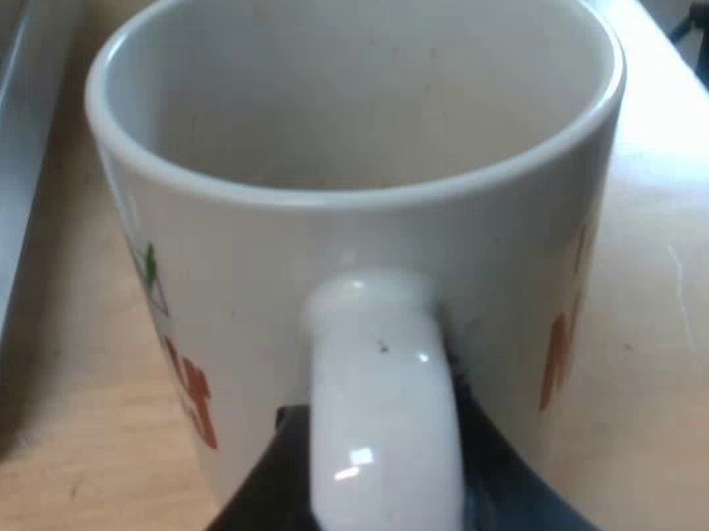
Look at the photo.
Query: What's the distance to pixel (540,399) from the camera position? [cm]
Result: Close to 14.7 centimetres.
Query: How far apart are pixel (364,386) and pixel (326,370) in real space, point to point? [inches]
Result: It's about 0.2 inches.
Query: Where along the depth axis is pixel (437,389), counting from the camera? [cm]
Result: Roughly 9.0 centimetres.
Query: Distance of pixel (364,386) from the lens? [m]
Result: 0.088 metres.
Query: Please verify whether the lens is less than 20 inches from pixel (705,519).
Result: yep
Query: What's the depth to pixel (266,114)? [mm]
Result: Close to 165 millimetres.
